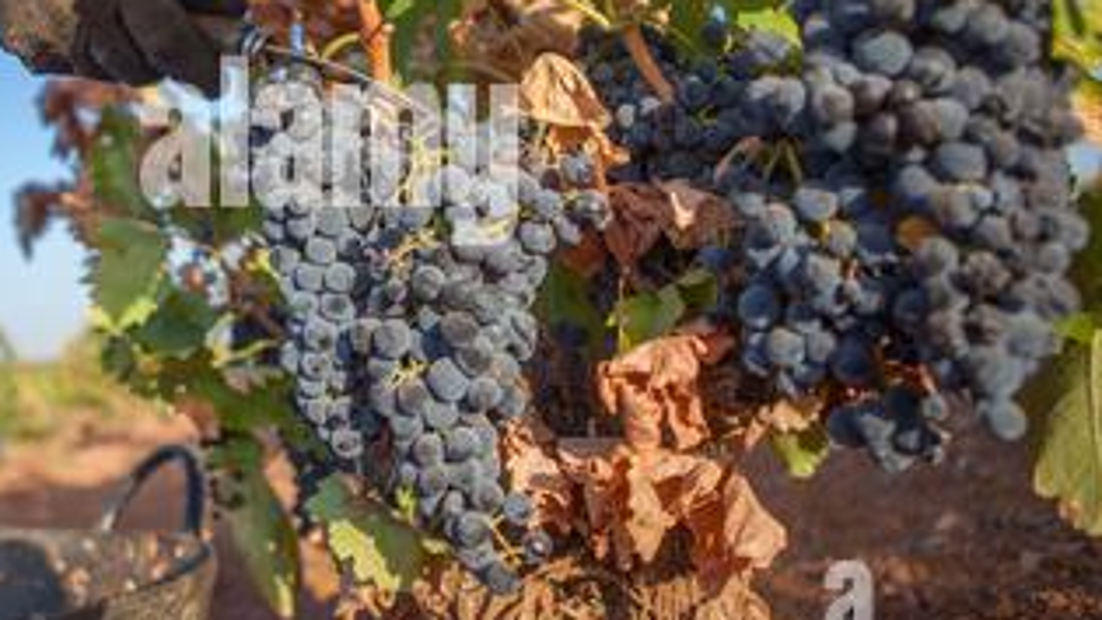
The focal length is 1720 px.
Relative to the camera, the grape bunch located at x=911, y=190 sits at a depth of 55 cm.
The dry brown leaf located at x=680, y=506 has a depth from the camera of 66 cm.
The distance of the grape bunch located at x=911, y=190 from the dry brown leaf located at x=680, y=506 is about 17 cm.
